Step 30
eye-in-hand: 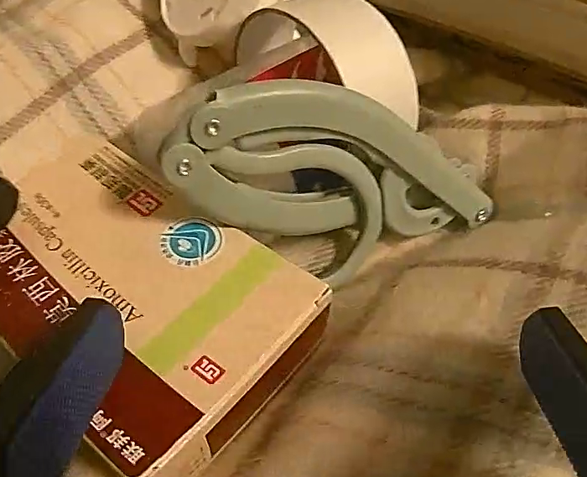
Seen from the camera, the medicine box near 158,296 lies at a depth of 134 mm.
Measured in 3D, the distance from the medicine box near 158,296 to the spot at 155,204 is 33 mm.
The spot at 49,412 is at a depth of 79 mm.
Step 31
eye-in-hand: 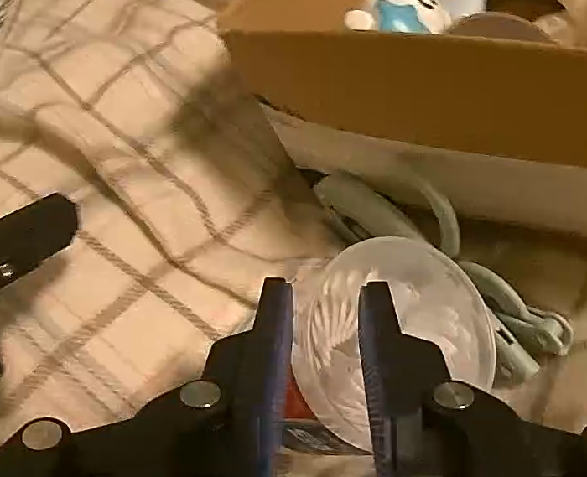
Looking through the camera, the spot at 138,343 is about 188 mm away.
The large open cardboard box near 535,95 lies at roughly 134 mm from the camera.
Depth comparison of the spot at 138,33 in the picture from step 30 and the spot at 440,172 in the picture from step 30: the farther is the spot at 138,33 in the picture from step 30.
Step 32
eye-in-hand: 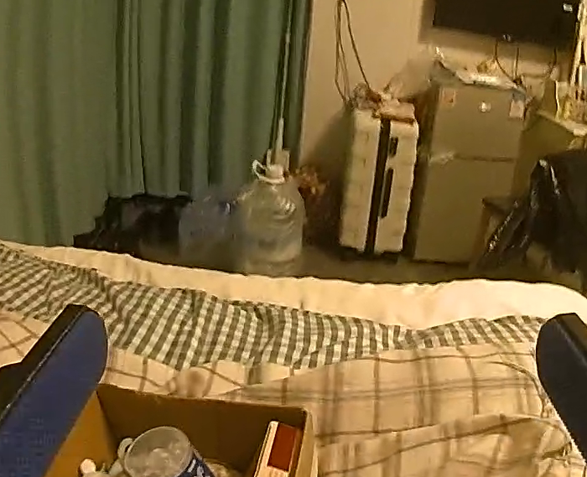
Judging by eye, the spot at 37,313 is 649 mm from the camera.
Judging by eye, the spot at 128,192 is 2520 mm from the camera.
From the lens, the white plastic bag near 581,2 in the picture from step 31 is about 228 mm away.
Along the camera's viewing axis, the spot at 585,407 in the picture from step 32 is 86 mm out.
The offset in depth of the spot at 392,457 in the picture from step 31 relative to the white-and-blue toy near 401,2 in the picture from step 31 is -154 mm.
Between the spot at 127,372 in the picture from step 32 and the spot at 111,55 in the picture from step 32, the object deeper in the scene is the spot at 111,55 in the picture from step 32.
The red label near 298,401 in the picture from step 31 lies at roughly 126 mm from the camera.
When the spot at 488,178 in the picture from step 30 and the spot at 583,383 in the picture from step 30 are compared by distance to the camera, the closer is the spot at 583,383 in the picture from step 30.
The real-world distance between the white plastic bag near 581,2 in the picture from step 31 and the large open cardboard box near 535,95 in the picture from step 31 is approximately 153 mm.
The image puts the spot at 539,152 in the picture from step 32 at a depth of 2085 mm.
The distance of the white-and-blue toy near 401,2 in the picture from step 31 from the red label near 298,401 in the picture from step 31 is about 191 mm.
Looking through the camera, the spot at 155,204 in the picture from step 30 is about 154 mm away.
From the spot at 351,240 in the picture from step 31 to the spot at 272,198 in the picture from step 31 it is 44 mm.
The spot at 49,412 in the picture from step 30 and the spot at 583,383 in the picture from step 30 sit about 93 mm from each other.
